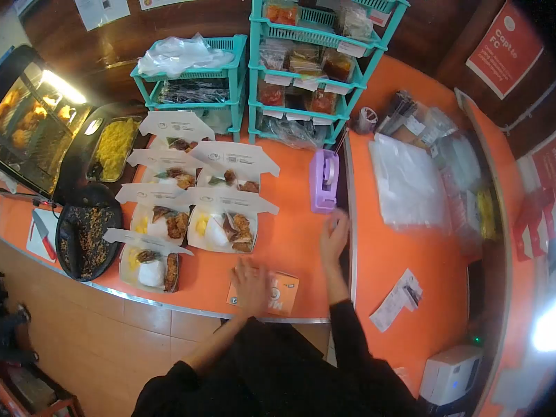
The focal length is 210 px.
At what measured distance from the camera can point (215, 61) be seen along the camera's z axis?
0.463 meters

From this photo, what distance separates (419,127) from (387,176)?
260 millimetres

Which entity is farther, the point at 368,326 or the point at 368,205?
the point at 368,205

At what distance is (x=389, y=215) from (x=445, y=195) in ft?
1.108

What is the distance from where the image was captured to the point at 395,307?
1.725 feet

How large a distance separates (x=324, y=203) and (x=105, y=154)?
0.829m

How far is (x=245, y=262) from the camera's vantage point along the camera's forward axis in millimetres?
538

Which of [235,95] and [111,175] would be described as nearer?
[235,95]

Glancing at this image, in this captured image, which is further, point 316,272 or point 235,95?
point 316,272

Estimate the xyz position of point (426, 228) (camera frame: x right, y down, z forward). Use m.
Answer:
(0.517, 0.065, 0.609)

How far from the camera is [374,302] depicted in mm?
542

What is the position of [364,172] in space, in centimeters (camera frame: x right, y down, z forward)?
(28.5, -12.0, 66.0)

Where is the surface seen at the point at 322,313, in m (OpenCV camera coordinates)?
(0.151, 0.342, 0.631)

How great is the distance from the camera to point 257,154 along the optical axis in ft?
1.886

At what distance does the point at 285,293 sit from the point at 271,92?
590mm

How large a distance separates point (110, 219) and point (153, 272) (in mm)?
249

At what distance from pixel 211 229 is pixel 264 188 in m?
0.227

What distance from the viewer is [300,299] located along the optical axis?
2.109 feet

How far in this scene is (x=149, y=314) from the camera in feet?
3.711

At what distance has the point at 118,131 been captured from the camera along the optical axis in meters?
0.644

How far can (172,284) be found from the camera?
52.6 centimetres
